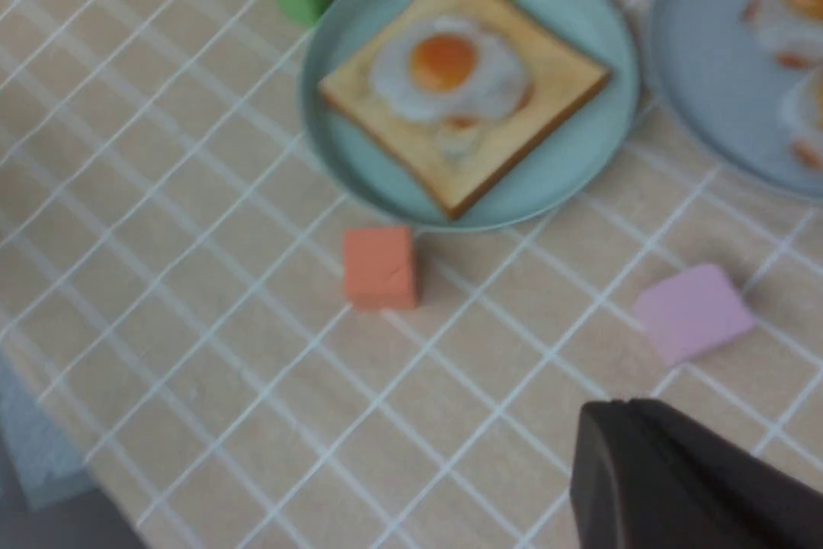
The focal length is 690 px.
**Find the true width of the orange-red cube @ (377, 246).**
35 mm

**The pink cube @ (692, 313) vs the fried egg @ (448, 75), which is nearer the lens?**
The pink cube

